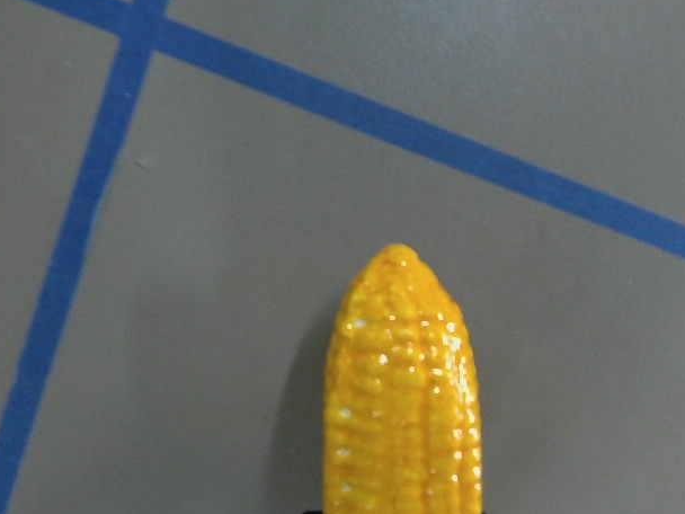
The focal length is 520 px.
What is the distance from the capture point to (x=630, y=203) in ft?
0.554

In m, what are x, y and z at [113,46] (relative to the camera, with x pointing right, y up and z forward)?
(-0.068, 0.063, 0.156)

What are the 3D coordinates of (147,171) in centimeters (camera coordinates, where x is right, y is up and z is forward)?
(-6.0, 2.6, 15.9)

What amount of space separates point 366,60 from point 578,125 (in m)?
0.071

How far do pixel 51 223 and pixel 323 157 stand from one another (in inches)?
3.37

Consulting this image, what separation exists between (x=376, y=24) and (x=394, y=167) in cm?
4.4

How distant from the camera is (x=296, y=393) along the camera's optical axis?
0.552ft

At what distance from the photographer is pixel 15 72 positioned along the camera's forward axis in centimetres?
15.5

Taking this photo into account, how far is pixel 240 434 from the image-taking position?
0.553 feet

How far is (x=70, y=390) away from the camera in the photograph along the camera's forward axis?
0.164 m

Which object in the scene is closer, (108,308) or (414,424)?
(414,424)

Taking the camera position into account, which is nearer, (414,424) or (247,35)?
(414,424)

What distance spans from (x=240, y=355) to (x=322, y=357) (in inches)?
1.03

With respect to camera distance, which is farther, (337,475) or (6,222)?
(6,222)

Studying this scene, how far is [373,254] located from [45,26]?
0.119 metres

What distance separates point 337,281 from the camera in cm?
16.6

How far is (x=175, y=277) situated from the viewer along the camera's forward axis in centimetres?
16.3

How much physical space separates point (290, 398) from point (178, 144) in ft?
0.285

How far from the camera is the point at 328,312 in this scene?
16.6 centimetres

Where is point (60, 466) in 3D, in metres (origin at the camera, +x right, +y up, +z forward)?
(-0.090, -0.067, 0.167)

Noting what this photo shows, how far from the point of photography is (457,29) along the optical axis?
161mm
